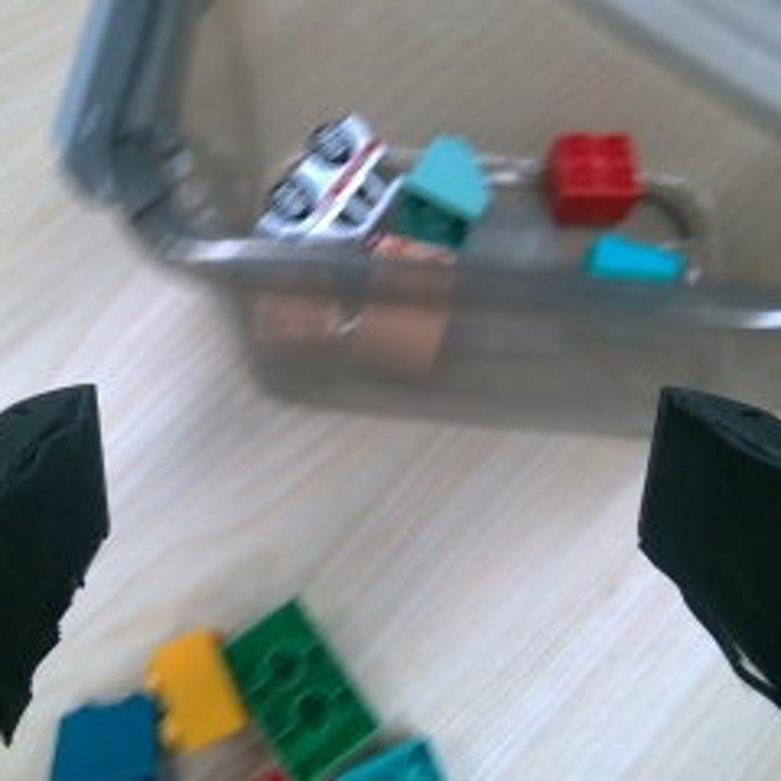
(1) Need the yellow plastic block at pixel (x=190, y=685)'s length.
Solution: 3.1 cm
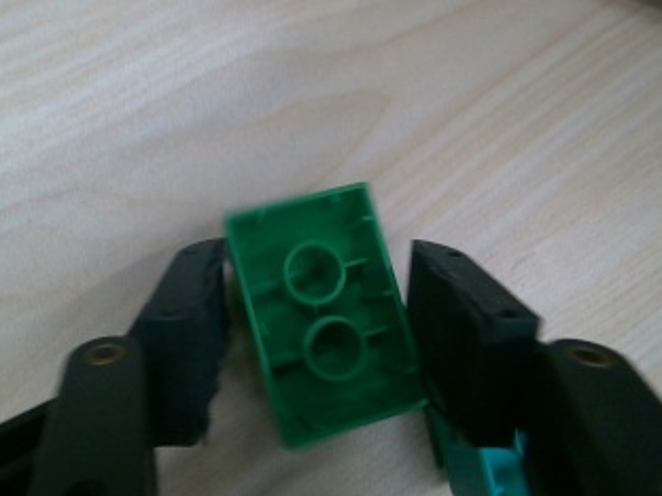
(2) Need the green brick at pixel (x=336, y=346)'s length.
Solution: 4.9 cm
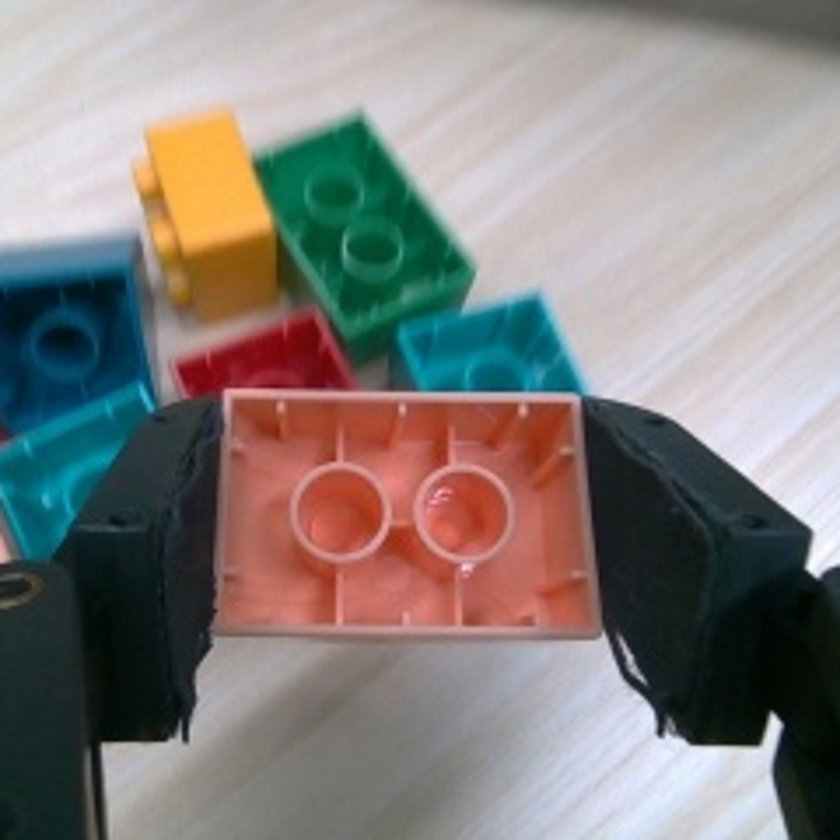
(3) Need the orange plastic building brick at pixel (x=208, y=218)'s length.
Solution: 4.1 cm
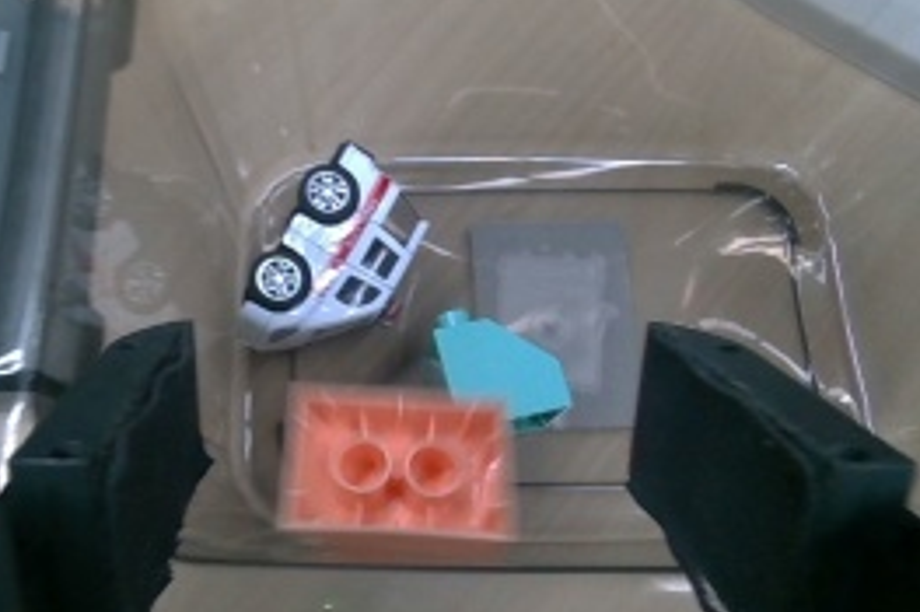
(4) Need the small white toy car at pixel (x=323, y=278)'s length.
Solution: 5.7 cm
